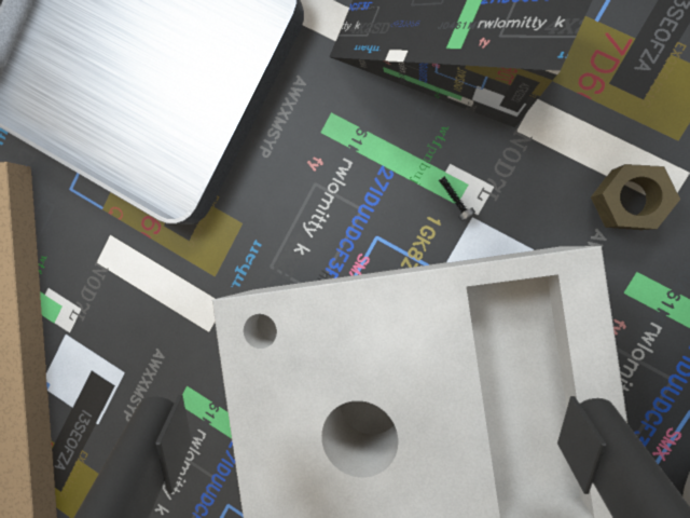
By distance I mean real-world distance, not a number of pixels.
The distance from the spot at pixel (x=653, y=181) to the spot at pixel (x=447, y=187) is 0.083 m.
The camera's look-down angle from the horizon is 81°.
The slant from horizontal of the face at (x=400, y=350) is 0°.
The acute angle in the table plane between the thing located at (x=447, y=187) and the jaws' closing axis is 55°.
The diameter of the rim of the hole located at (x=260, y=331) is 0.014 m.
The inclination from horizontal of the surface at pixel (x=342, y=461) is 90°.
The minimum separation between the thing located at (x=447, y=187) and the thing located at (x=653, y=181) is 0.050 m.
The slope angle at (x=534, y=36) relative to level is 35°.
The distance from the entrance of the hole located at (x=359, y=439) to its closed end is 0.041 m.
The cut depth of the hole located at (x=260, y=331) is 0.016 m.
